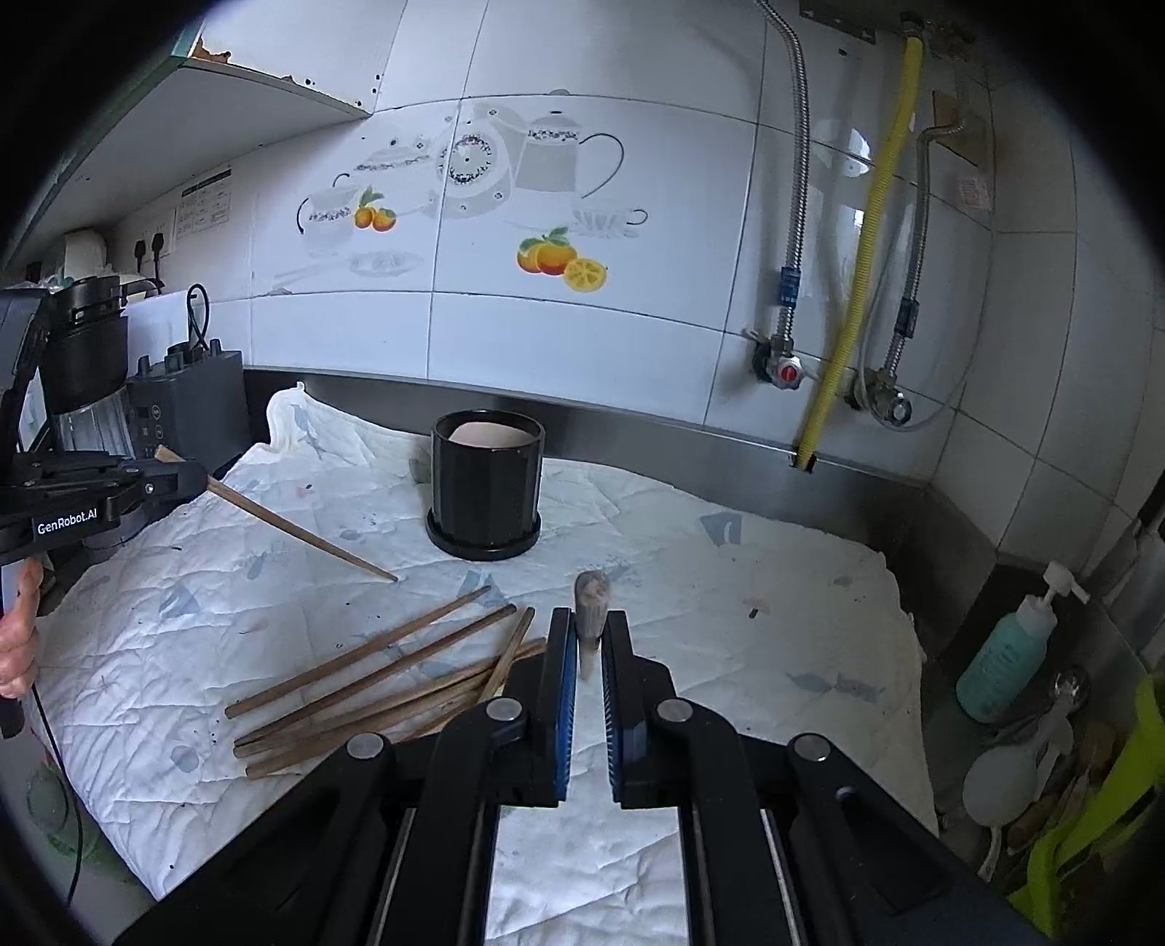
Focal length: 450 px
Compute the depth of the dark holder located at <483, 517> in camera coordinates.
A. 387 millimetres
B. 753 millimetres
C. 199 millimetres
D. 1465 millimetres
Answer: A
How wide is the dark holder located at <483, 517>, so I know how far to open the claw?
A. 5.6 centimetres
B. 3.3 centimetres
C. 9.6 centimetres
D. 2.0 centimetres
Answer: C
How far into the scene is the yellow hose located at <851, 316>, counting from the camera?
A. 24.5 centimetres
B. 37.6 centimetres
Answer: B
